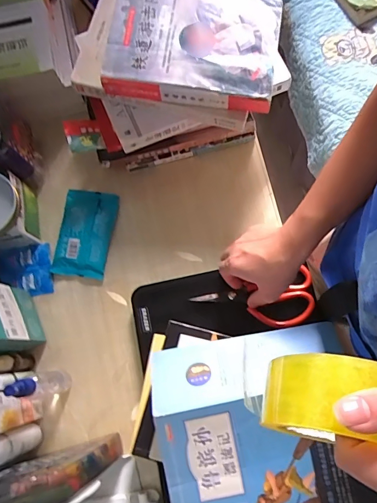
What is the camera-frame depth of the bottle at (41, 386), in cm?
46.3
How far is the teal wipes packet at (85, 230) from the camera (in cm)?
56.4
